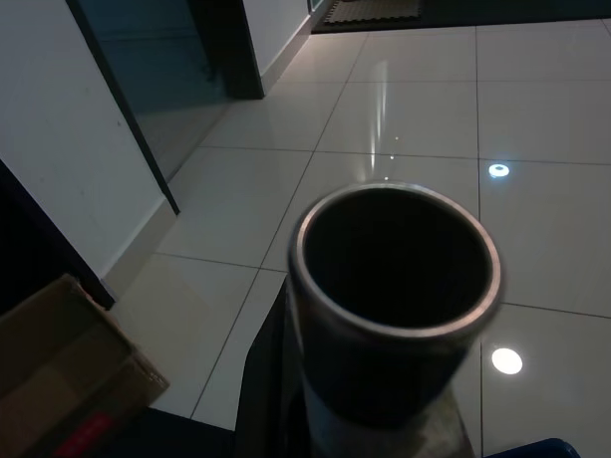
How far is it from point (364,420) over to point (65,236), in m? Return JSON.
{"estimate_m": 0.917}
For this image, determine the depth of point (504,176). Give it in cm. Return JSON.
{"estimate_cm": 108.1}
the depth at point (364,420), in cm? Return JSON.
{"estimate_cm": 6.0}
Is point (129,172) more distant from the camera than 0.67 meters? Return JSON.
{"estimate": true}
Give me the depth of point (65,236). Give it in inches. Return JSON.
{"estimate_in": 32.3}
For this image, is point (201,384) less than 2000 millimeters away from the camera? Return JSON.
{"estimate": true}
